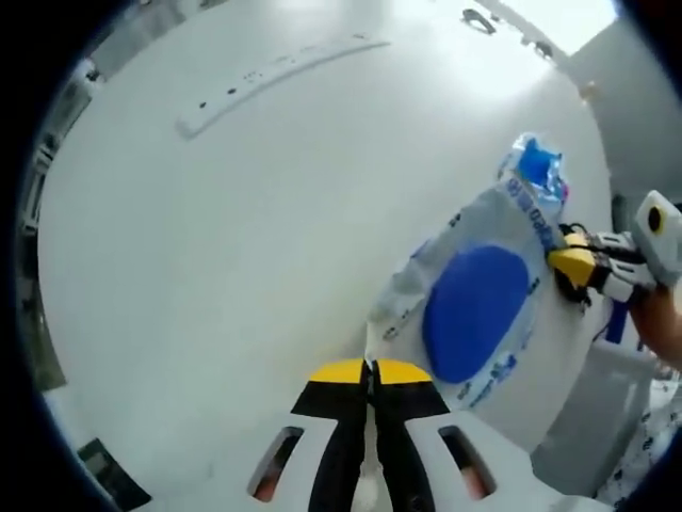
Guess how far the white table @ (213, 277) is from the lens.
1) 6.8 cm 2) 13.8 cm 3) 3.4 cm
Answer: 2
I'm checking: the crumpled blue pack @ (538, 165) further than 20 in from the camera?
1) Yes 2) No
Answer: 2
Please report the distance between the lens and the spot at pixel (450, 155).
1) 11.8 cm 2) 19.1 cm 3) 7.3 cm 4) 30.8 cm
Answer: 2
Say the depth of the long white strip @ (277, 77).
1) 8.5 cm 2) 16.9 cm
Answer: 2
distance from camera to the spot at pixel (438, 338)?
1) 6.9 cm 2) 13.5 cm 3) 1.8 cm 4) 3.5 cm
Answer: 2
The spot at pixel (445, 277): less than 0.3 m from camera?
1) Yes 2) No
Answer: 1
